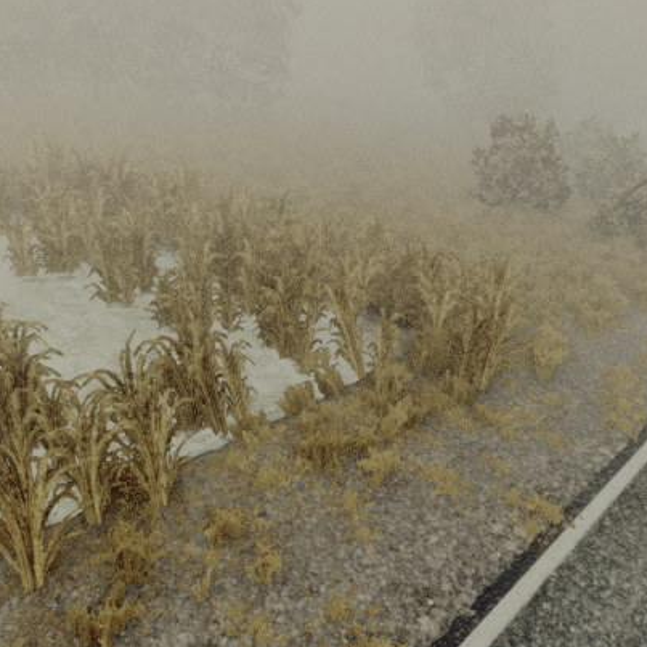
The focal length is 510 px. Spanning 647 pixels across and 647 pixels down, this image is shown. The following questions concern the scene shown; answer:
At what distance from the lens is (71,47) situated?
2724 cm

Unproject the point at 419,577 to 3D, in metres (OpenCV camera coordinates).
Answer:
(0.97, 2.51, 5.40)

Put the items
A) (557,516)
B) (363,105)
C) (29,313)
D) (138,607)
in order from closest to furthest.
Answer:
1. (138,607)
2. (557,516)
3. (29,313)
4. (363,105)

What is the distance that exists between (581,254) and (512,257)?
8.19 feet

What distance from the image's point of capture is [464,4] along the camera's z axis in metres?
33.4

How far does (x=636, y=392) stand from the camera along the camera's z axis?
9.04 m

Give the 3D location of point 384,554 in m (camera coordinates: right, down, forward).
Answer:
(0.64, 2.37, 5.58)

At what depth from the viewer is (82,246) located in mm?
11182

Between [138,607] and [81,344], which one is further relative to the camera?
[81,344]

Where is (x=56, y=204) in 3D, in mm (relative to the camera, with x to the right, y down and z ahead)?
(-5697, -2582, 10879)

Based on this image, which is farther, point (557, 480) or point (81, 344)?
point (81, 344)

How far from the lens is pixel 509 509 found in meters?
6.33

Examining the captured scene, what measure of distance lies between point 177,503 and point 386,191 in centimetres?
1573

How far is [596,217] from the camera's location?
58.3 ft

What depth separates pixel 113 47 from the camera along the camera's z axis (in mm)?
27277

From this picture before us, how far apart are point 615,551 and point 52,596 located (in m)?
5.61

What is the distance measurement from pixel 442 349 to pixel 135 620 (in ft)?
19.0

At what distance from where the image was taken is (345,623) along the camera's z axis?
4.84 m

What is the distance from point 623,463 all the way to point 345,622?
4570 millimetres

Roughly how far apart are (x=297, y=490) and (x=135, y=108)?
104 ft

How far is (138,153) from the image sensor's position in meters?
19.8

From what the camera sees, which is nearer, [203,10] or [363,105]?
[203,10]

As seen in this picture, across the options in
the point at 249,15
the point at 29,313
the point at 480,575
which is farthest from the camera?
the point at 249,15
